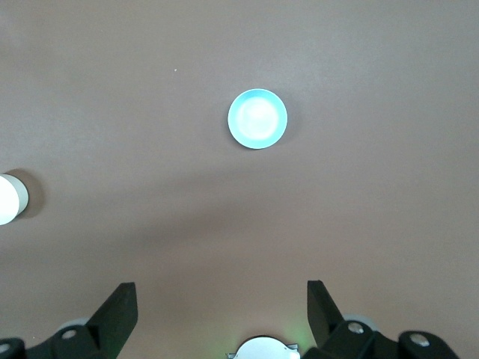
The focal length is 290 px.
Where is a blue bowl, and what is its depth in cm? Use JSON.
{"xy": [257, 115], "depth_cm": 61.8}
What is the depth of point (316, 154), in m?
0.636
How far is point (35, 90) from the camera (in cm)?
63.0
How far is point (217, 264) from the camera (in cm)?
70.2
